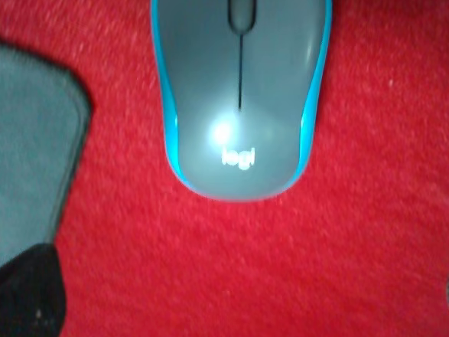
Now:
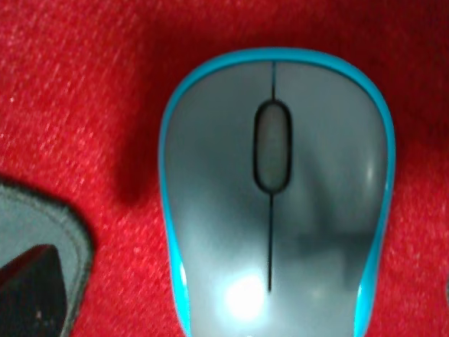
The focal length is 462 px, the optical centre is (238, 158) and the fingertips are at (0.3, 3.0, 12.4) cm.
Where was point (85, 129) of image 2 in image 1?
out of view
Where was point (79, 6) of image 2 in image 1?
out of view
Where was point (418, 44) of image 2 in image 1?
out of view
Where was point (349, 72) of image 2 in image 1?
out of view
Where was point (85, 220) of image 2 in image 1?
[84, 85]
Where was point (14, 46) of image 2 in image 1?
out of view
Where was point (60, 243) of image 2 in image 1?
[63, 104]
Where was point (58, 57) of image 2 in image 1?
out of view
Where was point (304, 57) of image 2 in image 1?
out of view
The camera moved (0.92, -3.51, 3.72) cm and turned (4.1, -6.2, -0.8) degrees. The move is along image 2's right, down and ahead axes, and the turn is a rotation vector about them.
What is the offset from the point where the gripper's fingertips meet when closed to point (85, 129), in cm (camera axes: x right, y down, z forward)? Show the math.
Match in image 1: out of view, so can't triangulate
Depth by eye ~ 13.2 cm
Right of the camera = (x - centre x) * depth / focal length = (85 - 238) * 13.2 / 462 = -4.4 cm
Down from the camera = (y - centre y) * depth / focal length = (129 - 158) * 13.2 / 462 = -0.8 cm
Offset = (right, down, depth) - fingertips = (-4.4, -0.8, 13.2) - (0.3, 3.0, 12.4) = (-4.7, -3.8, 0.8) cm
Between the fingers? no
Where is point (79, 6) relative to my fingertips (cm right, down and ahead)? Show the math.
Match in image 1: out of view, so can't triangulate
Depth by eye ~ 11.8 cm
Right of the camera = (x - centre x) * depth / focal length = (79 - 238) * 11.8 / 462 = -4.1 cm
Down from the camera = (y - centre y) * depth / focal length = (6 - 158) * 11.8 / 462 = -3.9 cm
Offset = (right, down, depth) - fingertips = (-4.1, -3.9, 11.8) - (0.3, 3.0, 12.4) = (-4.4, -6.9, -0.6) cm
Between the fingers? no
